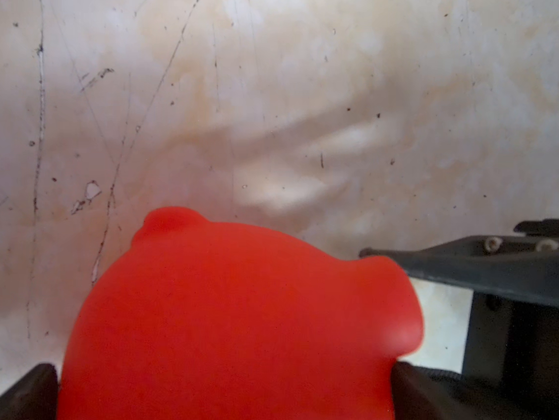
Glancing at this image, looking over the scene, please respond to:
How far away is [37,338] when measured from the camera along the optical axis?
12.6cm

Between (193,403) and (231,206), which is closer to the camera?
(193,403)

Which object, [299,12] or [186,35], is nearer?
[186,35]

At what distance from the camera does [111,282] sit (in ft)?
0.27

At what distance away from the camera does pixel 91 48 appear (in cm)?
12.5

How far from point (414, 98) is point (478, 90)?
2.45 inches

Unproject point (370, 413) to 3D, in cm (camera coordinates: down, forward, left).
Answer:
(4.6, 8.8, -2.1)

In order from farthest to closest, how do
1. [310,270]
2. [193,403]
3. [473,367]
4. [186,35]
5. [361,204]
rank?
[361,204] → [473,367] → [186,35] → [310,270] → [193,403]

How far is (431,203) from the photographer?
0.24m

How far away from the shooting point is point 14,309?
0.12m

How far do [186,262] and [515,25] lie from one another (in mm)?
300

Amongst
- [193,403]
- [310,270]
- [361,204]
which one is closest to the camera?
[193,403]

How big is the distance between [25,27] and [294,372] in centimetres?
14.9

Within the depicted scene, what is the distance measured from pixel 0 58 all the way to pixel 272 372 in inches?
5.58

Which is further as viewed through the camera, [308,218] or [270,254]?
[308,218]

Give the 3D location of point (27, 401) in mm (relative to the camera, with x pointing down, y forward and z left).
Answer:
(43, 72, 61)

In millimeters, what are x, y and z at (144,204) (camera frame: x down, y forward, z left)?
(-2, 144, 62)

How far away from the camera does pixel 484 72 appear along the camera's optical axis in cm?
25.7

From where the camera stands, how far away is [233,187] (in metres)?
0.17

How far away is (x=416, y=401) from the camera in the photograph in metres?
0.09

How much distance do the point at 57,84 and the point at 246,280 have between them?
11.0 cm

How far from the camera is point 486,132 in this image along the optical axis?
26.4cm

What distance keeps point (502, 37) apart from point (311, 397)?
11.13 inches
